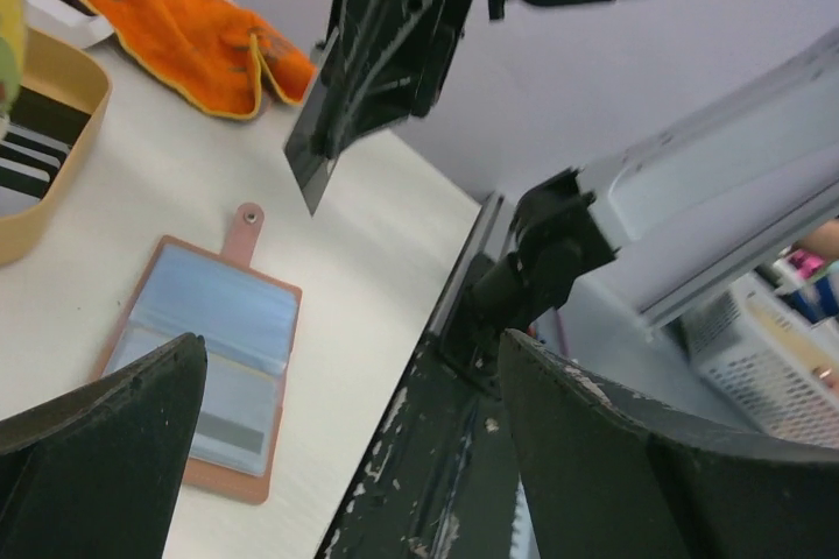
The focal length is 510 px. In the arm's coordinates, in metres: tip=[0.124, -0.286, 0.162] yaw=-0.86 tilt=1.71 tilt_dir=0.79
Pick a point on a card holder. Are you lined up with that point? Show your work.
Card holder: at (203, 296)
Going straight down, the gripper lands at: (187, 528)
Gap right in the picture: about -0.027 m (as if seen from straight overhead; perspective puts the point's pixel right of the landing spot)
Gap up in the picture: about 0.131 m
Picture right, in the arm's axes = (cos(yaw), sin(yaw)) = (cos(-0.86), sin(-0.86)) = (0.652, -0.758)
Picture up, in the arm's axes = (-sin(yaw), cos(yaw)) = (0.758, 0.652)
Move = gap right * picture right + gap up * picture up = -0.027 * (0.652, -0.758) + 0.131 * (0.758, 0.652) = (0.082, 0.106) m
Target = tip + move = (0.124, -0.286) + (0.082, 0.106) = (0.206, -0.180) m
Distance to move = sqrt(0.082^2 + 0.106^2) = 0.134 m
Lined up (within 0.02 m)? 0.134 >= 0.02, so no
